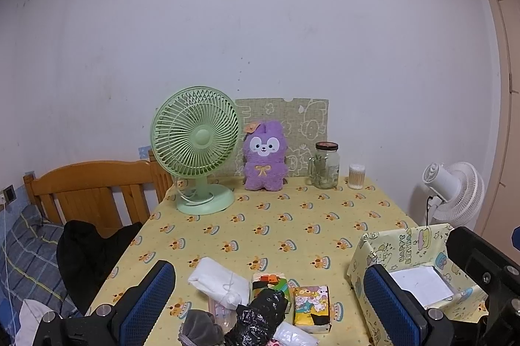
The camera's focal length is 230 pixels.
Query: Estimate the real-world distance between the colourful pack at (268, 282) and the green desk fan at (195, 150).
Result: about 30.9 centimetres
Query: What's the range from the camera to the colourful pack at (268, 282)?
Result: about 32.7 centimetres
Query: What's the z-distance of the green desk fan from the camera?
Result: about 46.5 centimetres
Query: I want the one farther from the camera, the cartoon tissue pack at (311, 307) or the white roll.
Result: the cartoon tissue pack
Query: depth of the purple plush
Result: about 66.8 centimetres
Query: Taking depth into account, what's the distance between the cotton swab cup at (356, 177) and the cartoon tissue pack at (311, 307)?
Result: about 51.3 centimetres
